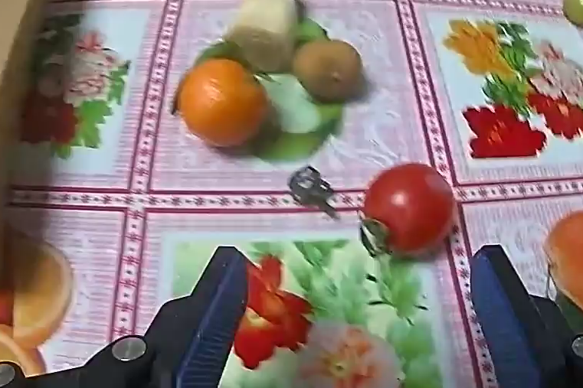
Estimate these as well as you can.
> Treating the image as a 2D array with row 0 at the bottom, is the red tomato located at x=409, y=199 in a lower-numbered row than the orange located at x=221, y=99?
Yes
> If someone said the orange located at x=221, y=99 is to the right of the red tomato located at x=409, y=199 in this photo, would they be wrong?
Yes
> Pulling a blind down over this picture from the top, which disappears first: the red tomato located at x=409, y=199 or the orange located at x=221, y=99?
The orange
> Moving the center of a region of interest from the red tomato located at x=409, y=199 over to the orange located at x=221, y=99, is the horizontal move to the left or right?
Left
